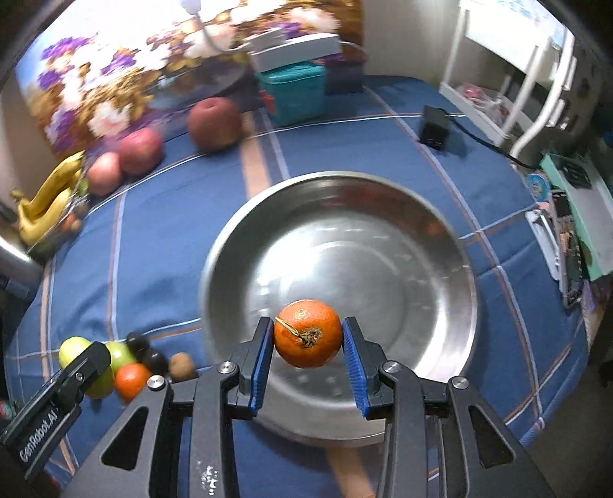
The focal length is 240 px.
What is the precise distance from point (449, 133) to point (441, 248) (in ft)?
0.812

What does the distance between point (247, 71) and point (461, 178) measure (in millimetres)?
349

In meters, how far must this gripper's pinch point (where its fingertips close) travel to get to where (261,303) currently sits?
0.085

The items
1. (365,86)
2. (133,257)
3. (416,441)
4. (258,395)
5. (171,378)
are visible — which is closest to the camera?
(416,441)

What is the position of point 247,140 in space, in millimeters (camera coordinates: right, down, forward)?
(-80, -169, 285)

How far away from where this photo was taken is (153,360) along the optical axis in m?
0.167

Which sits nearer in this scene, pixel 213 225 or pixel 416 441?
pixel 416 441

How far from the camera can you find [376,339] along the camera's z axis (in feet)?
0.613

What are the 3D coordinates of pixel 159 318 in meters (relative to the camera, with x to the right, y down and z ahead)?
(-0.147, 0.055, 0.199)

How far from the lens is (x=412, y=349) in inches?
7.10

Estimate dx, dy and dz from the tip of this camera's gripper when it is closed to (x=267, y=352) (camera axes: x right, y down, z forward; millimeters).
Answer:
(-17, 2, -34)

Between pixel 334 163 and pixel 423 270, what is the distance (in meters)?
0.158

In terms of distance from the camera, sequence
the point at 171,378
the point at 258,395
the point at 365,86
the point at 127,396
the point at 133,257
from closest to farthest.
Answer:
the point at 258,395 → the point at 127,396 → the point at 171,378 → the point at 133,257 → the point at 365,86

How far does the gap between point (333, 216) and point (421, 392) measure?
0.624 feet

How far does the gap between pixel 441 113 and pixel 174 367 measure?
1.489 feet

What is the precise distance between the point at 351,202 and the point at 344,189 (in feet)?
0.047

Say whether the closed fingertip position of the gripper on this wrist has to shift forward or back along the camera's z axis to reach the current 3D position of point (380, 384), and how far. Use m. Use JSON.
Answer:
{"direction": "back", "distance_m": 0.057}

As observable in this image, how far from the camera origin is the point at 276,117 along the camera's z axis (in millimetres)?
289

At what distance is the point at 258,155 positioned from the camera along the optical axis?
27.1 cm

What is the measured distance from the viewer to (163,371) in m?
0.169

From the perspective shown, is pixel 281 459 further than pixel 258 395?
Yes

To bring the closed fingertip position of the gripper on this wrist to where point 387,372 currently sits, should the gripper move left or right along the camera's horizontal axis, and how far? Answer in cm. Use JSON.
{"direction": "right", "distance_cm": 2.8}

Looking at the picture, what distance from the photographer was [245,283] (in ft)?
0.678

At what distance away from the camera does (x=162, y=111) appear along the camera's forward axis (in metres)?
0.266

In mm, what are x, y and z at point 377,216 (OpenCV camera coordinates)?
(72, -47, 224)

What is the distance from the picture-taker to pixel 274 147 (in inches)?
10.85

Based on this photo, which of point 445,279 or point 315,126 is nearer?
point 445,279
